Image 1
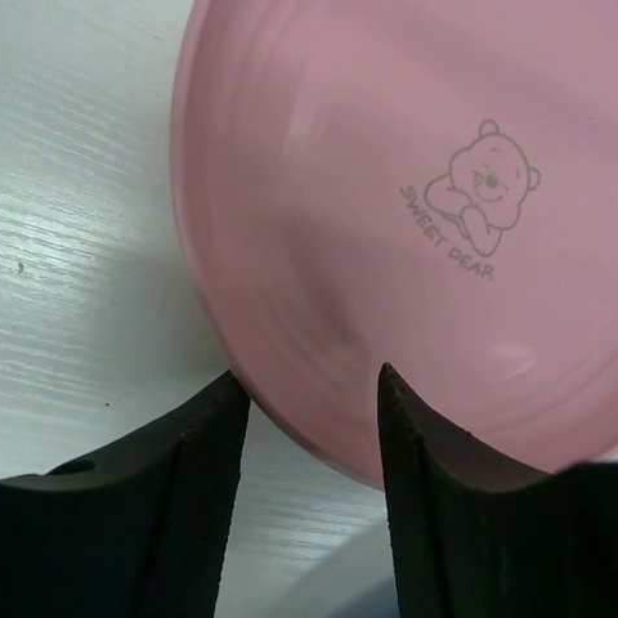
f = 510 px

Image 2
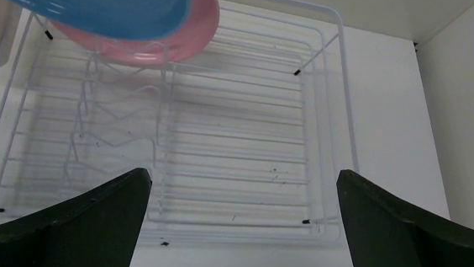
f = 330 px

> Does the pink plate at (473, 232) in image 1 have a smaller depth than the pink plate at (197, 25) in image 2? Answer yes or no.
Yes
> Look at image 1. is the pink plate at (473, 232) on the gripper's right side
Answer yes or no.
Yes
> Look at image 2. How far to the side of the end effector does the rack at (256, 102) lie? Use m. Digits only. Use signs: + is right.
0.006
